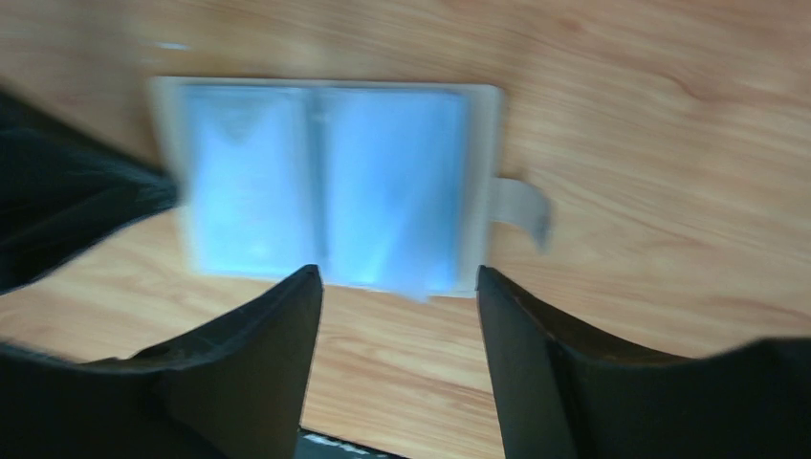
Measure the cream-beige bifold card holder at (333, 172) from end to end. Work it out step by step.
Actual size ≈ 18.1 cm
Edges: (180, 185), (540, 194)
Apparent size = √((540 - 180)² + (194 - 185)²) = 360 px
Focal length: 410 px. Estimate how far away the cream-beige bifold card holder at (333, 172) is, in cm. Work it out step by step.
Depth = focal length · actual size / apparent size = 410 · 18.1 / 360 = 20.6 cm
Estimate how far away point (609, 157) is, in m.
0.18
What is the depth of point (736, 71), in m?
0.17
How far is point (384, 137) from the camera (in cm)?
18.7
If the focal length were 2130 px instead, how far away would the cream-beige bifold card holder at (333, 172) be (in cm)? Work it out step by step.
Depth = focal length · actual size / apparent size = 2130 · 18.1 / 360 = 107.1 cm
